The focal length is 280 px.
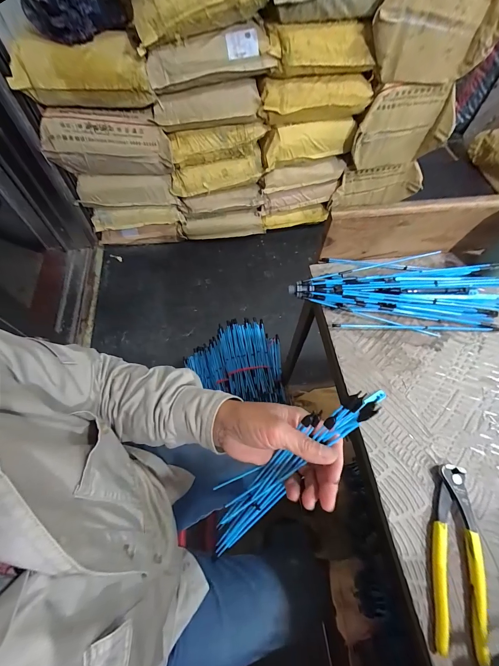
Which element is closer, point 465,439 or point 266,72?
point 465,439

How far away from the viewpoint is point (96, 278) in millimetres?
1360

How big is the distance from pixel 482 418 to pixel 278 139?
1221mm

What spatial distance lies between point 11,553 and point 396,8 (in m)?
1.449

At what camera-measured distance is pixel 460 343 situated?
1.380 feet

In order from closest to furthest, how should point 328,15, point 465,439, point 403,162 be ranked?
1. point 465,439
2. point 328,15
3. point 403,162

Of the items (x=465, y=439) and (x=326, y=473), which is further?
(x=465, y=439)

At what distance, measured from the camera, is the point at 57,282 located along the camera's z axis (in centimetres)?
140.4

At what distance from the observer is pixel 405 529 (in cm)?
30.7

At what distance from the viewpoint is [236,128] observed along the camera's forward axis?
112.8 cm

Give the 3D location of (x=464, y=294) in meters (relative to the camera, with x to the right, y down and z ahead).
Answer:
(0.314, -0.056, 0.418)

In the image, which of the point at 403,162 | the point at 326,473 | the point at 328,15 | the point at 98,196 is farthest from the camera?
the point at 403,162

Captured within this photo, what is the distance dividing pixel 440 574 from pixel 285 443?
8.57 inches

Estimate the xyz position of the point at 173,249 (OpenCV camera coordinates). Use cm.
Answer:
(-39.6, -43.6, 148.6)

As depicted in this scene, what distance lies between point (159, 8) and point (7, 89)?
0.531 m

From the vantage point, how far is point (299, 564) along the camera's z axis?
1.558 ft

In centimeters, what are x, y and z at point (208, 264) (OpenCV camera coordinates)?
(-21.4, -34.9, 146.0)

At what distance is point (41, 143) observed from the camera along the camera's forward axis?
1.021 meters

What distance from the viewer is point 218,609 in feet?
1.343

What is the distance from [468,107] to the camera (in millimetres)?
1829

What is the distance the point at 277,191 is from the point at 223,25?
0.563 metres

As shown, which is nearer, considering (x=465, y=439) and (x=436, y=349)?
(x=465, y=439)

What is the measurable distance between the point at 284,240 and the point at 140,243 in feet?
2.426
